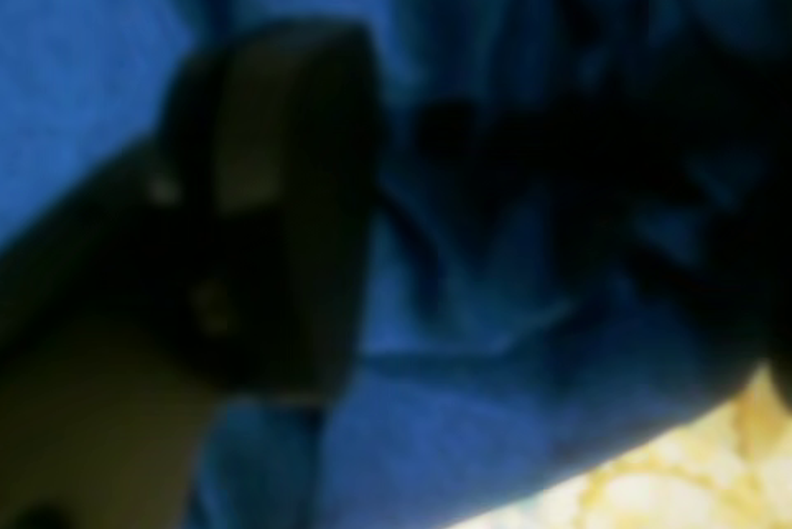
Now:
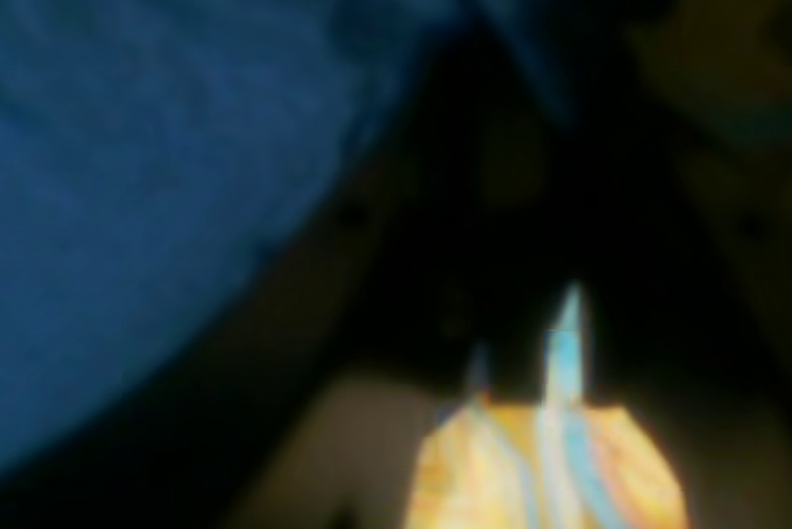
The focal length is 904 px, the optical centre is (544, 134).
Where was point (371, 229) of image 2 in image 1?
on the gripper
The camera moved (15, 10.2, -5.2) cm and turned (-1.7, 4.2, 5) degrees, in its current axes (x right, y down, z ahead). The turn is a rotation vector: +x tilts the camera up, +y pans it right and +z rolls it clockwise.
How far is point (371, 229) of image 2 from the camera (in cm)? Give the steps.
Same point in image 1: it moves with the camera, so can't triangulate
Depth by eye ≈ 8.1 cm
